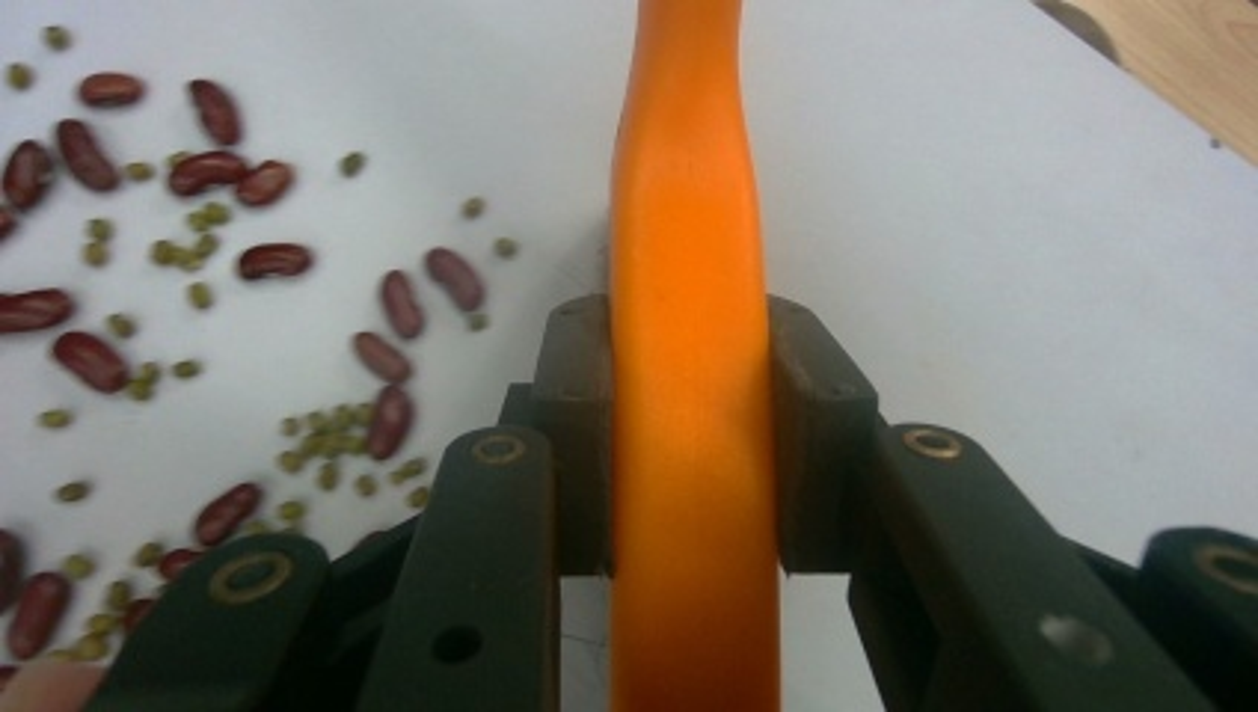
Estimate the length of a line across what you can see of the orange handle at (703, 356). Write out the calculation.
Physical size ≈ 2.0 cm
Edges: (615, 356), (766, 356)
Apparent size = 766 − 615 = 151 px
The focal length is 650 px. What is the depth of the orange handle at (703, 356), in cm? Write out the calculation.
Depth = focal length × physical size ÷ apparent size = 650 × 2.0 ÷ 151 = 8.6 cm
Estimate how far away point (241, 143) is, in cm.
15.0
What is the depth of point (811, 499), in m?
0.078
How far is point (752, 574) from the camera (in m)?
0.080
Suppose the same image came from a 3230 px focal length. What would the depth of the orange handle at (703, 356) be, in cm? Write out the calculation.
Depth = focal length × physical size ÷ apparent size = 3230 × 2.0 ÷ 151 = 42.8 cm
